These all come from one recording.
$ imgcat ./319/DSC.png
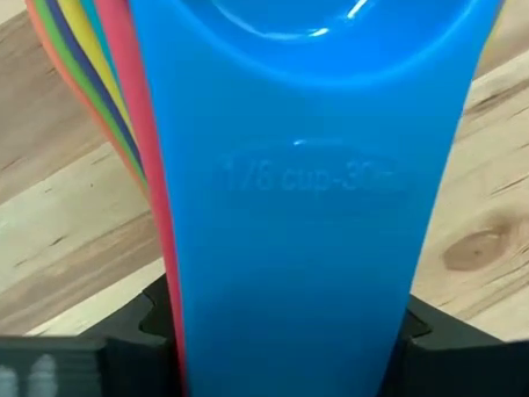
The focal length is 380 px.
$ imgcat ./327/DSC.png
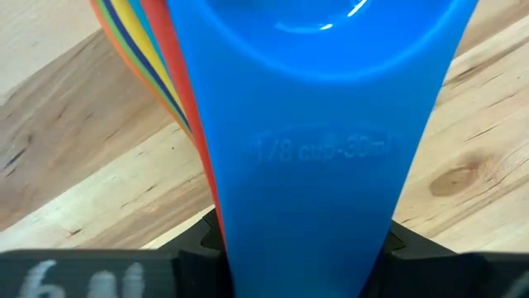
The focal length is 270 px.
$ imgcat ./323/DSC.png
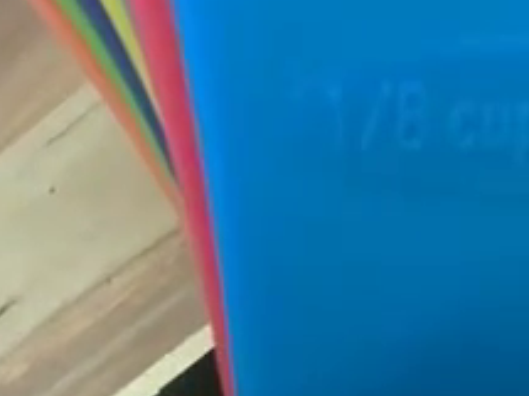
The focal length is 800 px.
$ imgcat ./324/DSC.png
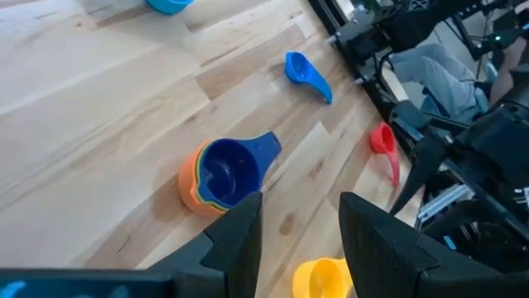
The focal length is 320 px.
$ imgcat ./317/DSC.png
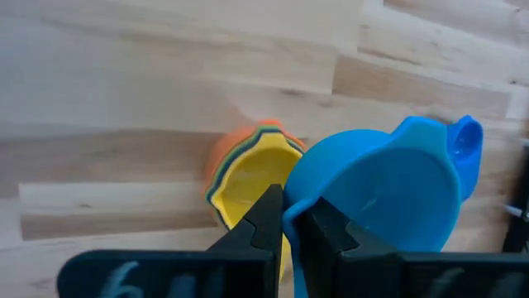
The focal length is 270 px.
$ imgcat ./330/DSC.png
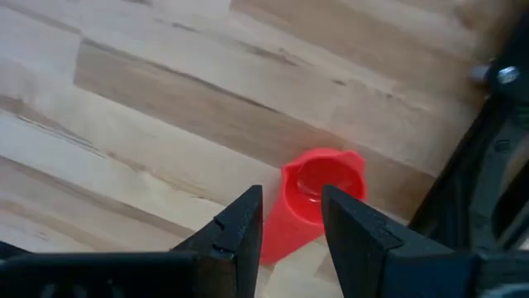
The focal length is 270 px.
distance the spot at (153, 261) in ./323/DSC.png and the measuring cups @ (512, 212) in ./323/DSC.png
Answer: In the real scene, the spot at (153, 261) in ./323/DSC.png and the measuring cups @ (512, 212) in ./323/DSC.png are separated by 0.096 metres, point to point.
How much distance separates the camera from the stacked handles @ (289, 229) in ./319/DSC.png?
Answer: The estimated depth of the stacked handles @ (289, 229) in ./319/DSC.png from the camera is 0.057 metres.
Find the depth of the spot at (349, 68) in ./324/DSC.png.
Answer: The camera is separated from the spot at (349, 68) in ./324/DSC.png by 0.698 metres.
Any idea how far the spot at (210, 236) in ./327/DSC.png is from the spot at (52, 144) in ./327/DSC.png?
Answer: Measured point to point, the spot at (210, 236) in ./327/DSC.png and the spot at (52, 144) in ./327/DSC.png are 0.096 metres apart.
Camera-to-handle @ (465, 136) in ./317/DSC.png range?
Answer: The camera's distance to the handle @ (465, 136) in ./317/DSC.png comes out to 0.323 metres.
